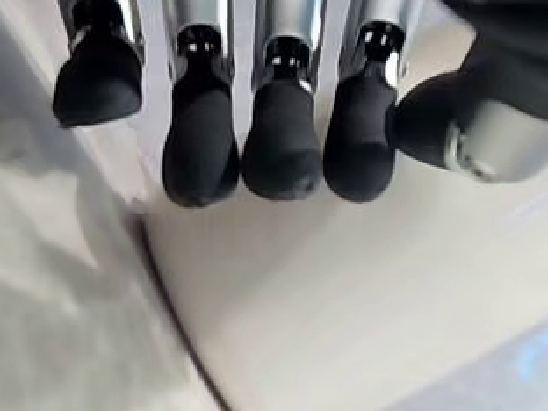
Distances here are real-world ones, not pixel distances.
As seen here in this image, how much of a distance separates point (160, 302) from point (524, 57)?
121mm

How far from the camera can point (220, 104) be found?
0.410ft

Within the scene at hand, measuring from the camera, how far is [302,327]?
16.1 cm

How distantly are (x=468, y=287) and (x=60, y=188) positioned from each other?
0.361 feet

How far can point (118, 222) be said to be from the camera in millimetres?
160

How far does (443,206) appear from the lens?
0.481 feet

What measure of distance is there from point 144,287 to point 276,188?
61 millimetres

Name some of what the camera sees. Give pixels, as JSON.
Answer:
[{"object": "cup", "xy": [441, 285]}]

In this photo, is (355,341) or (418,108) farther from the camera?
(355,341)

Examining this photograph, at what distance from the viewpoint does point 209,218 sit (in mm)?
164

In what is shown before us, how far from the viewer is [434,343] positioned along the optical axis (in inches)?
6.47

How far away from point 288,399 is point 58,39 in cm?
14.7

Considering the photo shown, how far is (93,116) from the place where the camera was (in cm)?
11.2

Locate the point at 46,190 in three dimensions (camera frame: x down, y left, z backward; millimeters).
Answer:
(-3, 48, -117)

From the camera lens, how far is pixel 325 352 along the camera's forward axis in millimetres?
163

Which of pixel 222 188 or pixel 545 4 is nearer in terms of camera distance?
pixel 545 4

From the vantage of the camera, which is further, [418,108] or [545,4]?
[418,108]

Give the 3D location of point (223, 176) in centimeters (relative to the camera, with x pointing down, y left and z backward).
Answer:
(-0.6, 1.1, -11.8)
